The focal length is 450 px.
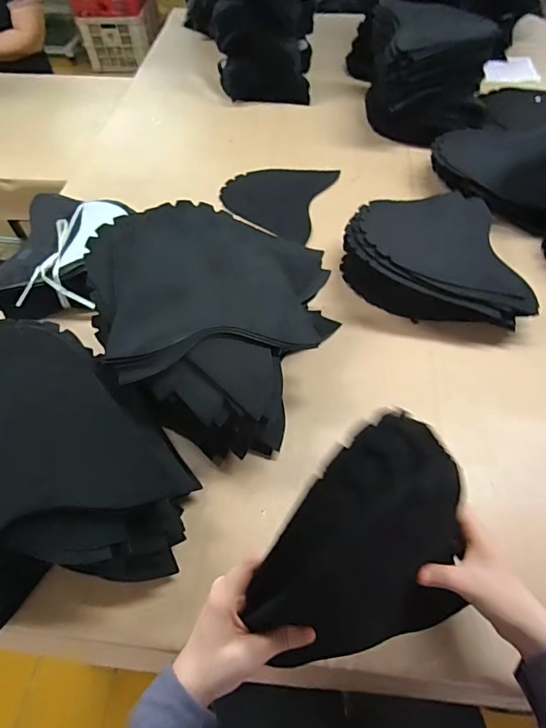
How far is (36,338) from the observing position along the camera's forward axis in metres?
0.480

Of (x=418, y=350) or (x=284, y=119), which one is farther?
(x=284, y=119)

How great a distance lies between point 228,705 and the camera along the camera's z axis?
0.556 meters

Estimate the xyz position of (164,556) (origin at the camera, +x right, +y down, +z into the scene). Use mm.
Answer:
(-119, 209, 492)

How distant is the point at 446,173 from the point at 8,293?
807 millimetres

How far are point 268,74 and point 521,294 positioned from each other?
0.782m

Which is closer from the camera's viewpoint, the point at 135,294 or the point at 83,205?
the point at 135,294

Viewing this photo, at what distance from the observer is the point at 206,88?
1.121 meters

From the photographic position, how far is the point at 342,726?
22.44 inches

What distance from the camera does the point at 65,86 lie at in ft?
4.088

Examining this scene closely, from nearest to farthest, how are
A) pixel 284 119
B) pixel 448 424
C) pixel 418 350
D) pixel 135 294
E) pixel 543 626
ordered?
pixel 543 626 < pixel 135 294 < pixel 448 424 < pixel 418 350 < pixel 284 119

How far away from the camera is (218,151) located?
3.224ft

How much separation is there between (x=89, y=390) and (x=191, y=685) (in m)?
0.292

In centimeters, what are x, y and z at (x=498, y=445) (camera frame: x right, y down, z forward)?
(29.4, 10.7, 59.1)

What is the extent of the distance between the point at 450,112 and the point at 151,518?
954 millimetres

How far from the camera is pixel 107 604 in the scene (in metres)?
0.503

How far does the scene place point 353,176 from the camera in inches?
36.96

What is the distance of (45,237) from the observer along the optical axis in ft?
2.465

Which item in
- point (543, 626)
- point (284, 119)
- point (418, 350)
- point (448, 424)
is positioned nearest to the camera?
point (543, 626)

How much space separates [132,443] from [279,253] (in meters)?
0.320

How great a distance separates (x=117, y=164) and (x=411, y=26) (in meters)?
0.647

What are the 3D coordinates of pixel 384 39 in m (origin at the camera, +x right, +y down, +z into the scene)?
(0.230, -0.670, 0.933)

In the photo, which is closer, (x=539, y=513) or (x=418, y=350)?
(x=539, y=513)
